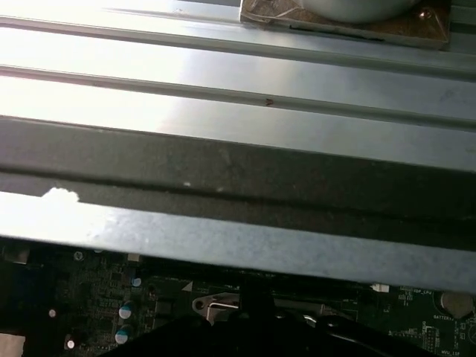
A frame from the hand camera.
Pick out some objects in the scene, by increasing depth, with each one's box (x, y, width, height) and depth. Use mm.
1. white round object: [115, 329, 14, 15]; 178 mm
2. white round object: [118, 305, 14, 15]; 179 mm
3. white round object: [132, 277, 9, 10]; 181 mm
4. green circuit board: [48, 248, 428, 109]; 189 mm

